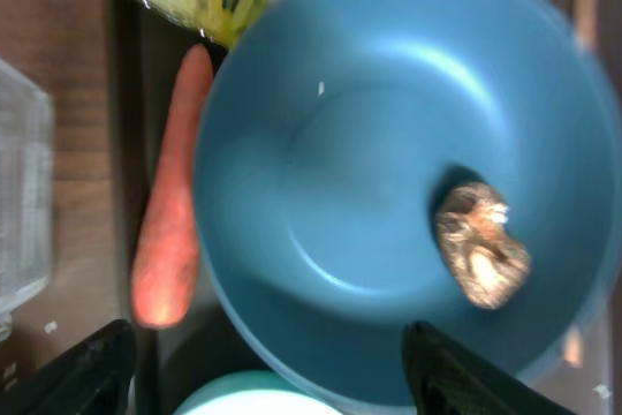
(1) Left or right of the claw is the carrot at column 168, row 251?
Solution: Left
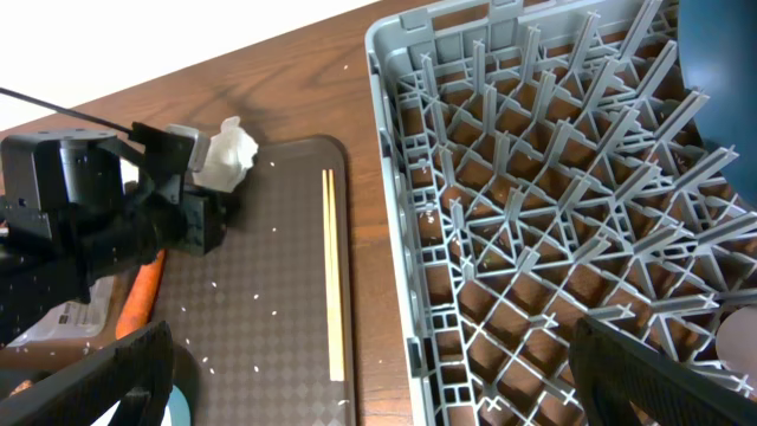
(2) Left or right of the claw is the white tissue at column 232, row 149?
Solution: Left
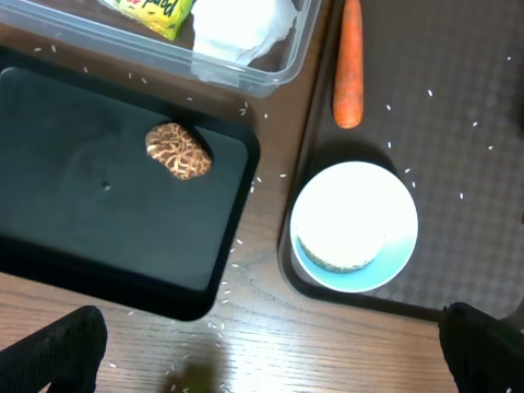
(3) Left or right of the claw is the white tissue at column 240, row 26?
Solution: Left
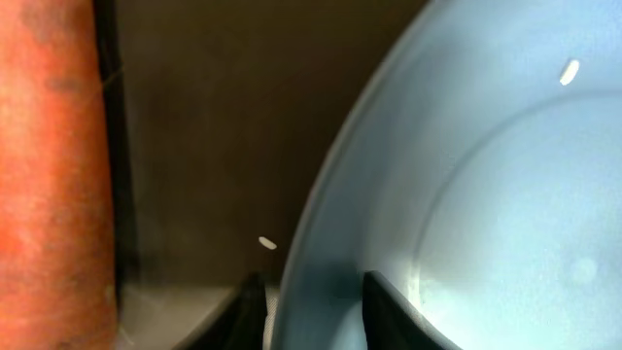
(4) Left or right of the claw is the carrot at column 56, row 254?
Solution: Left
